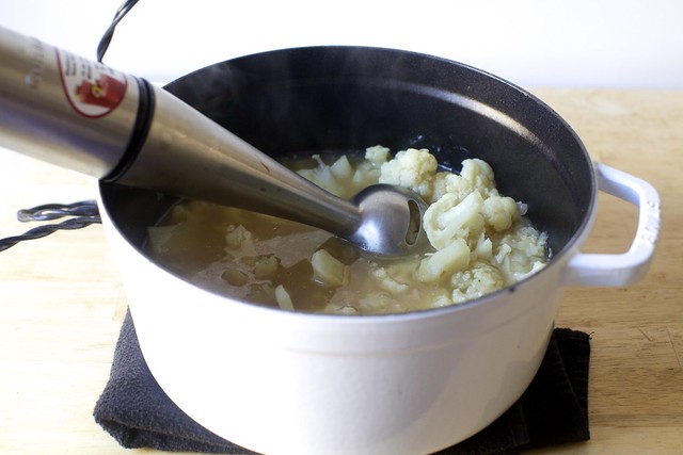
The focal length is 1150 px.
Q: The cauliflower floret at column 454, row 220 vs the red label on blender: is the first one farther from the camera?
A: yep
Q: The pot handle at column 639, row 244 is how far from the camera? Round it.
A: 0.57m
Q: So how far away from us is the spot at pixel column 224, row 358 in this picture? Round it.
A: 0.55m
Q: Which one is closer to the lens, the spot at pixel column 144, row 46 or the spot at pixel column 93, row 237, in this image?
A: the spot at pixel column 93, row 237
